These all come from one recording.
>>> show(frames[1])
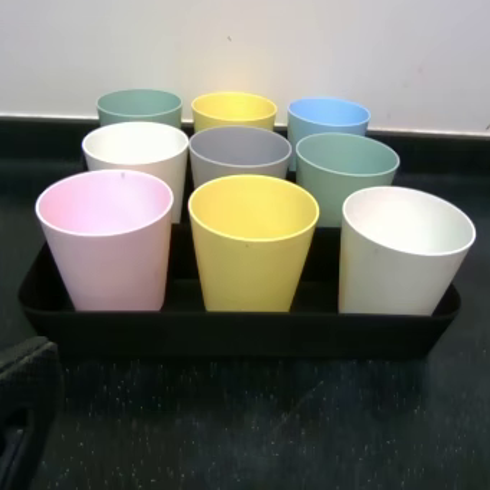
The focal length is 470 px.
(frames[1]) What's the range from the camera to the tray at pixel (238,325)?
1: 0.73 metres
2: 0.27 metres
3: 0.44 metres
2
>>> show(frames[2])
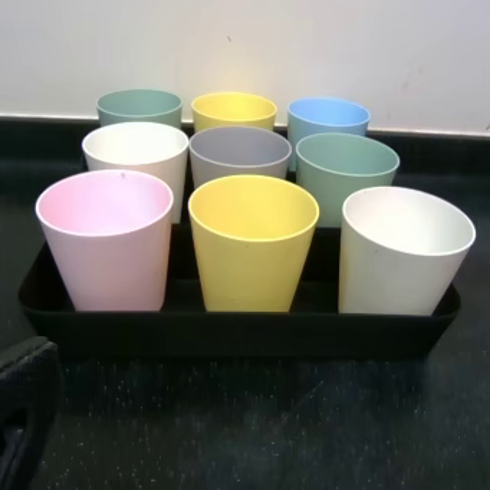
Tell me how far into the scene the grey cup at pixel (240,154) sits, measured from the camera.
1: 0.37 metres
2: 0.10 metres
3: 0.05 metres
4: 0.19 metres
1
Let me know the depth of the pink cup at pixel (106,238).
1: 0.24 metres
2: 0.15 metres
1
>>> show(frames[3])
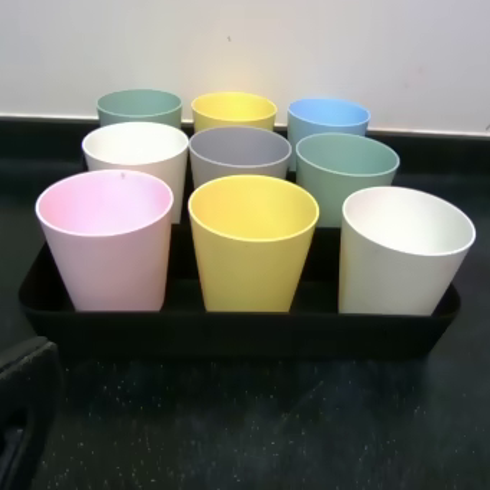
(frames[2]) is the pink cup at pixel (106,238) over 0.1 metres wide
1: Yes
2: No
2
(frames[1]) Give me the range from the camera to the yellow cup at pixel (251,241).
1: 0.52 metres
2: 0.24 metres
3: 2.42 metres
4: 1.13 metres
2
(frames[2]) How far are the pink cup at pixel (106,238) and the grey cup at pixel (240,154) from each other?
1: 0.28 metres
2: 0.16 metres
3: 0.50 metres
2
